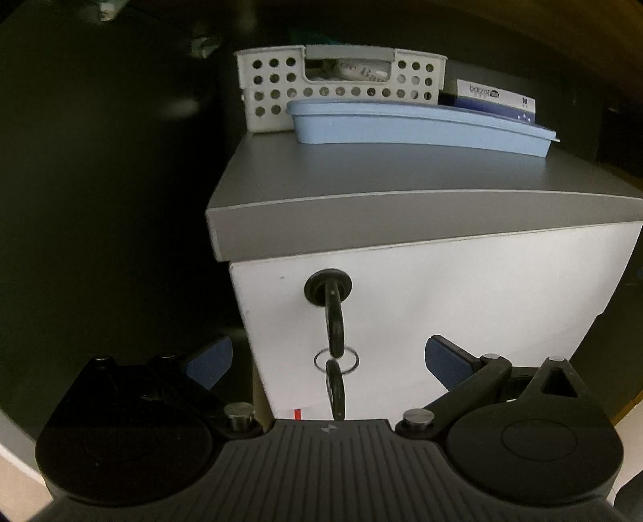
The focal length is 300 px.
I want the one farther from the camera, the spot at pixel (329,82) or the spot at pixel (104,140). spot at pixel (329,82)
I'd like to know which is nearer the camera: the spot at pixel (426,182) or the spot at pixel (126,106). spot at pixel (426,182)
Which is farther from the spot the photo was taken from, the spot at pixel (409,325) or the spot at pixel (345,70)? spot at pixel (345,70)
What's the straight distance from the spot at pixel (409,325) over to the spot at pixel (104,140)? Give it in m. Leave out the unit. 0.222
